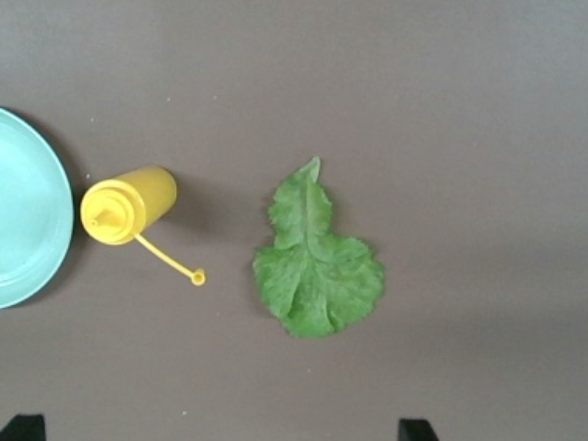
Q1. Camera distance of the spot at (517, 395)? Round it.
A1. Estimated at 24 inches.

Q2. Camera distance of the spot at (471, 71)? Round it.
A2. Estimated at 21 inches.

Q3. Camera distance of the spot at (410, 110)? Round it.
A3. Estimated at 22 inches.

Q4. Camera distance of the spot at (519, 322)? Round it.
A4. Estimated at 23 inches.

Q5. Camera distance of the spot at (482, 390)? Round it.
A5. Estimated at 24 inches.

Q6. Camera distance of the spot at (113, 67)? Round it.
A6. Estimated at 21 inches.

